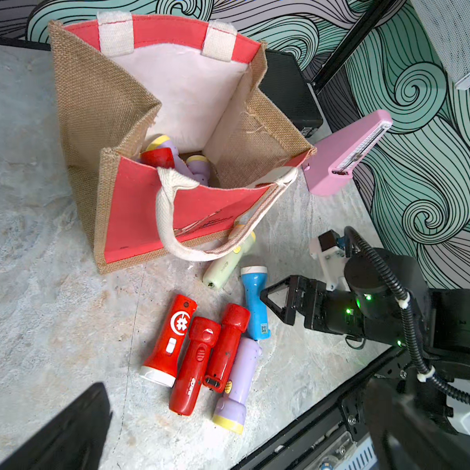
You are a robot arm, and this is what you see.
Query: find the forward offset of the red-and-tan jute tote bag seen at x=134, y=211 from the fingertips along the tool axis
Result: The red-and-tan jute tote bag seen at x=134, y=211 is 7.8 in ahead.
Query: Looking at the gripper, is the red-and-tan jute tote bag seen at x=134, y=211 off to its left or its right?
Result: Going by the photo, left.
